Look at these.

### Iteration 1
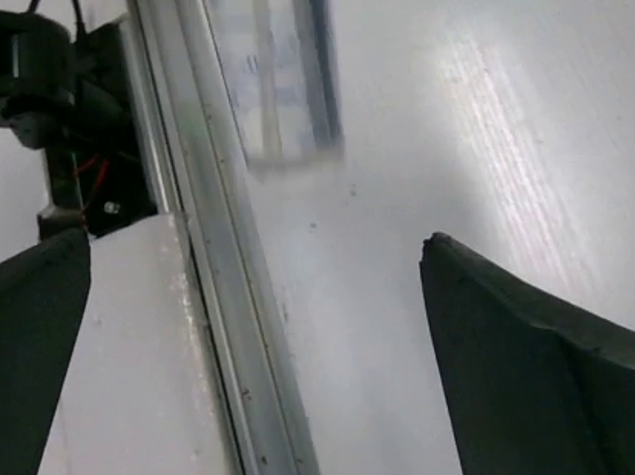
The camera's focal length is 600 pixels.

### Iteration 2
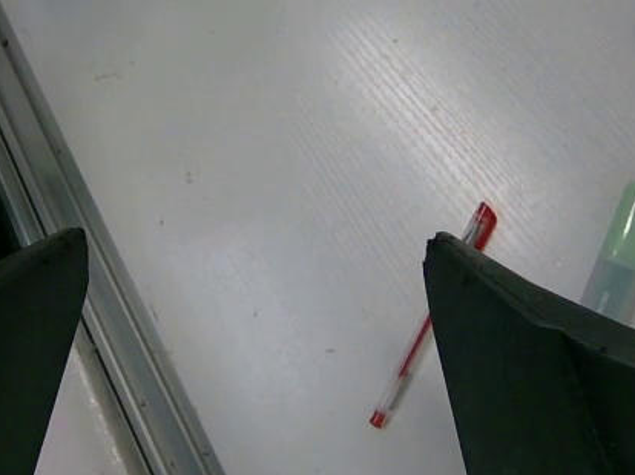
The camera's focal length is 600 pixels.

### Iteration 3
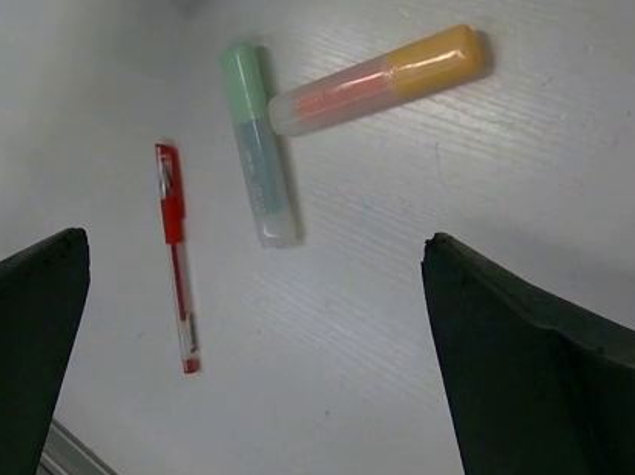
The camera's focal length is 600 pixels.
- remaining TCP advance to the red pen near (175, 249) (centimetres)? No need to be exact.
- Counting only the direction the gripper points, the red pen near (175, 249) is ahead of the jaw tips by 13 cm.
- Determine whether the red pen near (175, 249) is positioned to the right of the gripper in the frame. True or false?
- false
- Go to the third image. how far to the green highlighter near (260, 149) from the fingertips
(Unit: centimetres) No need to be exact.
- Distance from the fingertips to the green highlighter near (260, 149): 19 cm.
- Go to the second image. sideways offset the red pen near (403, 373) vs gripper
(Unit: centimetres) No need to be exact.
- The arm's lateral step to align the jaws with the red pen near (403, 373) is 8 cm to the right.
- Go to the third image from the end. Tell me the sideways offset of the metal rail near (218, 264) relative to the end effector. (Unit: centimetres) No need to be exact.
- Measured sideways from the fingers, the position of the metal rail near (218, 264) is 4 cm to the left.
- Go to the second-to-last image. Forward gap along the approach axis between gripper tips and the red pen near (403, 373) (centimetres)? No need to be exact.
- In the gripper's forward direction, the gap from the tips to the red pen near (403, 373) measures 6 cm.
